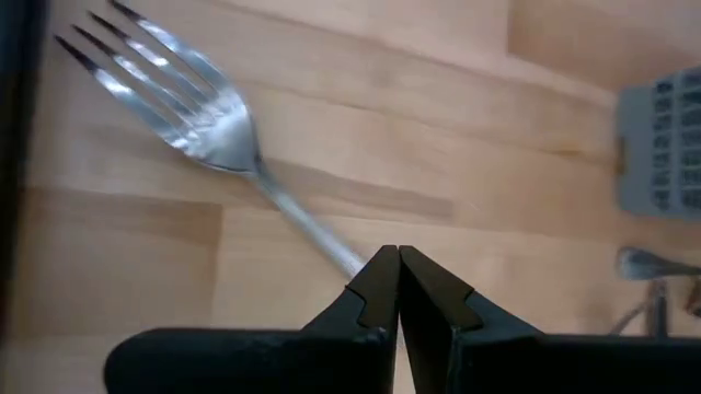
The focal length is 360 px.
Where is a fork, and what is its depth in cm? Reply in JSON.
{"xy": [213, 132], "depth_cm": 13.2}
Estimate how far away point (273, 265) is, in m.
0.14
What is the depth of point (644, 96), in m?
0.22
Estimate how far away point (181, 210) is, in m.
0.13
